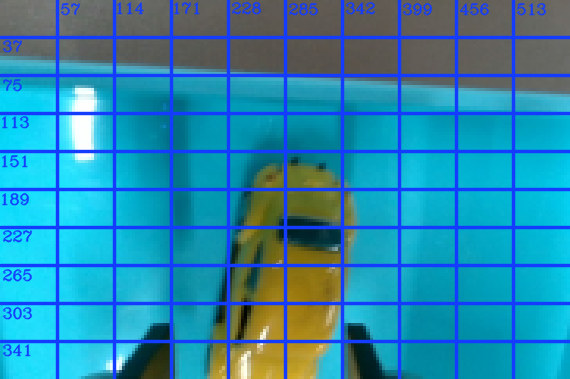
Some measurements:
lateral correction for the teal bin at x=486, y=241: Right 10.9 centimeters.
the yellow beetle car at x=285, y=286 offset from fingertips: Right 1.0 centimeters, up 2.3 centimeters, back 0.5 centimeters.
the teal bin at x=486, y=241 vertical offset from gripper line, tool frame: Up 2.6 centimeters.
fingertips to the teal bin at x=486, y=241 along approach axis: 5.4 centimeters.
